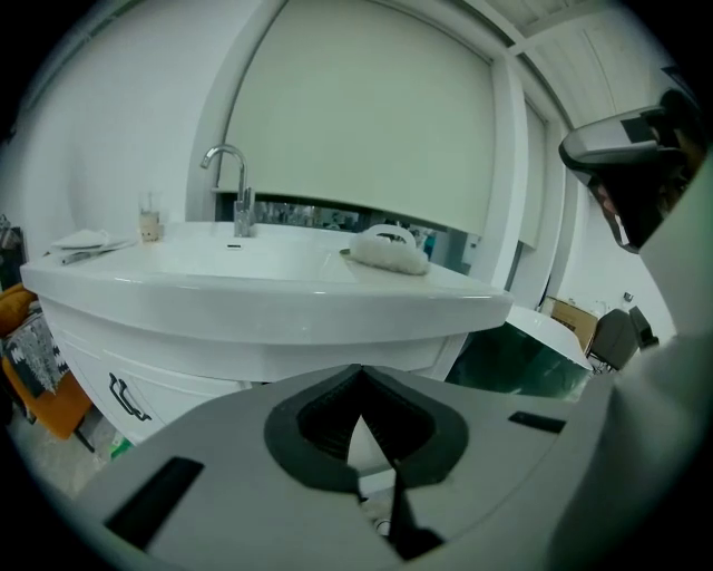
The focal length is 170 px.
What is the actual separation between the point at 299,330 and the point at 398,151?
91.6 cm

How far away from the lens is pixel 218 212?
2.063 ft

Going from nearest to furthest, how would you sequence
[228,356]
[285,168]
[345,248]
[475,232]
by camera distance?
[228,356], [345,248], [285,168], [475,232]

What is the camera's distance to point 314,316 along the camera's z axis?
0.412ft

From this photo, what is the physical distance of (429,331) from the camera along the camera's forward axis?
6.33 inches

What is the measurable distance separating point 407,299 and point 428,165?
0.935 m

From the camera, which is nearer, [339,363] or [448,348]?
[339,363]

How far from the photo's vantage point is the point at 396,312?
14.4 cm

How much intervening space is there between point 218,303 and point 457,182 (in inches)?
45.71

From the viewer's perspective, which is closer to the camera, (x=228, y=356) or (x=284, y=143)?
(x=228, y=356)

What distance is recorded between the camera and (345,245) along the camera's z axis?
20.80 inches

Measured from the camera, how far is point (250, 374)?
166 mm

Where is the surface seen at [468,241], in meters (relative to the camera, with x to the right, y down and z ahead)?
(0.996, -0.372, 1.322)

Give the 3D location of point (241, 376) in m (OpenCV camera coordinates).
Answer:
(-0.140, 0.113, 0.164)

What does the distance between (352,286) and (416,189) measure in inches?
34.01

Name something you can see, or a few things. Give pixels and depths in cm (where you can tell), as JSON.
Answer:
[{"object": "dark curved handle", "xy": [124, 396]}, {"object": "white vanity", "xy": [257, 317], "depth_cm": 11.4}, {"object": "cup", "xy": [148, 222]}, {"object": "white scrub brush", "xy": [388, 251], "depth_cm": 34.0}, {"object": "tap", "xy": [242, 213], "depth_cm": 40.1}]

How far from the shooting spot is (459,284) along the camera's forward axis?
0.269m

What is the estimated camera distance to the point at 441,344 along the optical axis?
23.3 cm
